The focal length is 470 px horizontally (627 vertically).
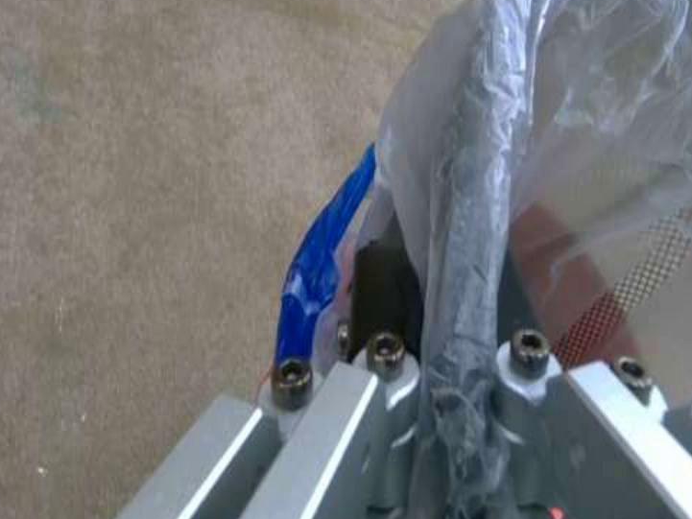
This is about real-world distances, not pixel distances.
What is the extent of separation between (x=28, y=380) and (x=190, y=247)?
6.66 inches

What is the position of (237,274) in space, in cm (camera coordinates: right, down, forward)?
(-11.9, 1.2, 53.4)

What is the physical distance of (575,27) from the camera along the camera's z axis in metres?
0.150

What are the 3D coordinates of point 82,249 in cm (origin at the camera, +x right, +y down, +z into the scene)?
(-25.7, -0.8, 48.0)

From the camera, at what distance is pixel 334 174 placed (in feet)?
2.124

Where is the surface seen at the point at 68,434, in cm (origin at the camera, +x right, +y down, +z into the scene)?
(-23.2, 11.0, 41.7)

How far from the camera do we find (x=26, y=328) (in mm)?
435

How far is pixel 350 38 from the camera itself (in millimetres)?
783

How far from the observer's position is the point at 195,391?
0.469 meters

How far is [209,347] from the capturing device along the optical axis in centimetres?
49.1

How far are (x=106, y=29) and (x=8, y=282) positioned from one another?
0.274 meters

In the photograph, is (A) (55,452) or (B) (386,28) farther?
(B) (386,28)

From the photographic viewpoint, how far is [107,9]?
0.608 metres

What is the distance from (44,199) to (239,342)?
21.8 cm

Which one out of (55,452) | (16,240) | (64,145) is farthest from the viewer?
(64,145)

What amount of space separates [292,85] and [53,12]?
0.293 meters

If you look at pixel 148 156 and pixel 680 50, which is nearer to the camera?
pixel 680 50

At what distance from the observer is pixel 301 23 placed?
75.1 cm

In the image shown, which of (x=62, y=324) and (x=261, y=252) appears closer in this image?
(x=62, y=324)

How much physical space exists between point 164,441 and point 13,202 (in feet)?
0.749

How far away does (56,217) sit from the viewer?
1.585 feet

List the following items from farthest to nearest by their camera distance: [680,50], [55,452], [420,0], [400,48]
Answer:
[420,0] → [400,48] → [55,452] → [680,50]

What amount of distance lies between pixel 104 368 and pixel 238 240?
6.68 inches
